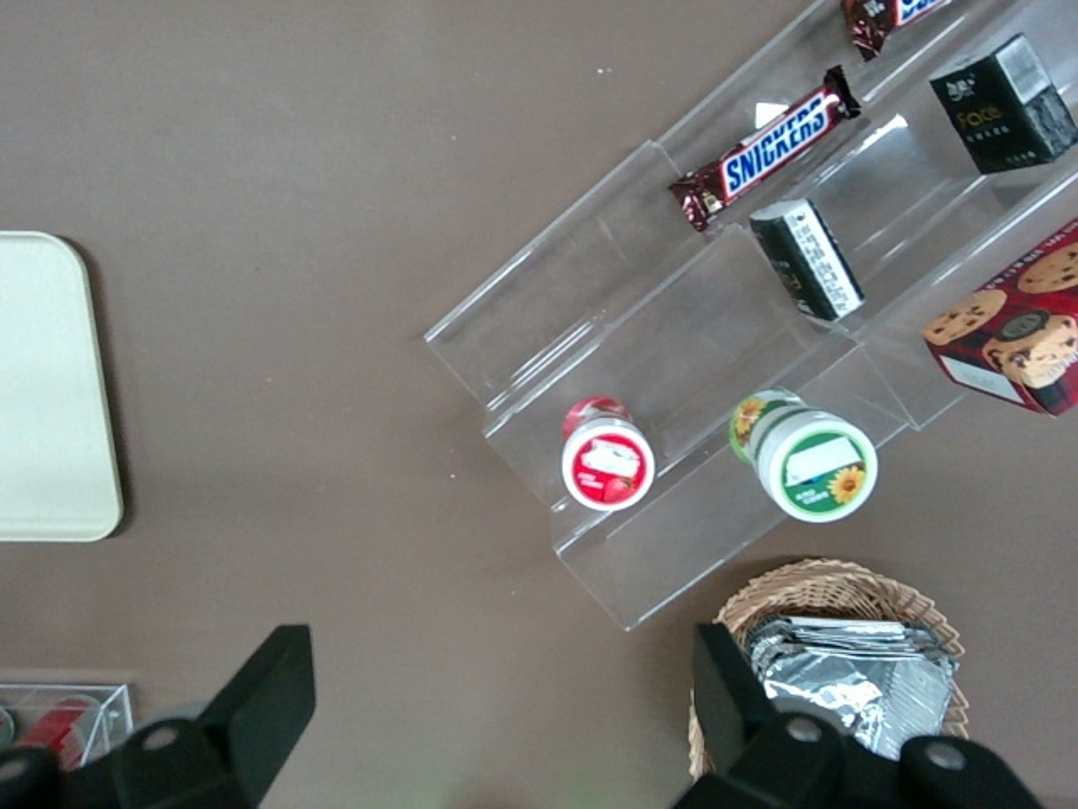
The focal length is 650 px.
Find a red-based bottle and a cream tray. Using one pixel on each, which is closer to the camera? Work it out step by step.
Red-based bottle: at (603, 455), depth: about 38.5 cm
Cream tray: at (51, 388), depth: about 54.8 cm
Comparison: 38.5 < 54.8
Answer: red-based bottle
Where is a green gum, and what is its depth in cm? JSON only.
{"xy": [809, 459], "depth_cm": 32.0}
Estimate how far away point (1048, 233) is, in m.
0.374
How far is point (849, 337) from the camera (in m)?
0.398
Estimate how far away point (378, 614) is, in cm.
59.9
